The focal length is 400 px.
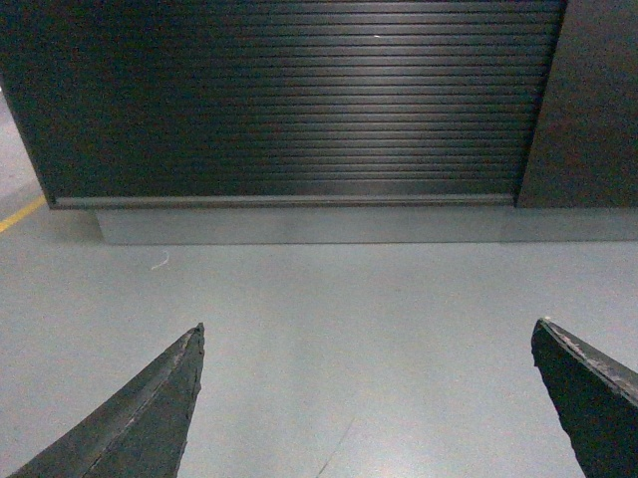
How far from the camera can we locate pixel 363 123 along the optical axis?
99.8 cm

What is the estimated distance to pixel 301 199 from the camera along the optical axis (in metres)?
1.113

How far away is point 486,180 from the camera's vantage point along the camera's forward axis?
42.03 inches

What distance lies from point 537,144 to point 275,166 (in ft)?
2.184

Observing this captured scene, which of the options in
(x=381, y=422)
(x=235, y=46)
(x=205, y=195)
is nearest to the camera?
(x=381, y=422)

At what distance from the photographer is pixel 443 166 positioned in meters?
1.054

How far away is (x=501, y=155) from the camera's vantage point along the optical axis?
3.387 feet

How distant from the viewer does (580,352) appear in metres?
0.084

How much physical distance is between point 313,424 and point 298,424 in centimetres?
2.7

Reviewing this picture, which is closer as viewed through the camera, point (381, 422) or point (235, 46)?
point (381, 422)

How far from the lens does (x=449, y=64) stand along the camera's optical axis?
925 millimetres

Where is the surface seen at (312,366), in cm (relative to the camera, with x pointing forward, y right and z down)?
(81.9, -2.8, 24.7)

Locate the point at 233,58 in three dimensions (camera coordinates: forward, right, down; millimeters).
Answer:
(917, -213, -434)

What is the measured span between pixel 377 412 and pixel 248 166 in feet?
2.231

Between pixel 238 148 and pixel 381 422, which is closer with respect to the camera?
pixel 381 422

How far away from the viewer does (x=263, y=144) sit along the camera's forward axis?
1.028 meters

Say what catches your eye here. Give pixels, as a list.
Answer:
- dark panel (587, 99)

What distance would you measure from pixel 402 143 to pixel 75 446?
1031mm
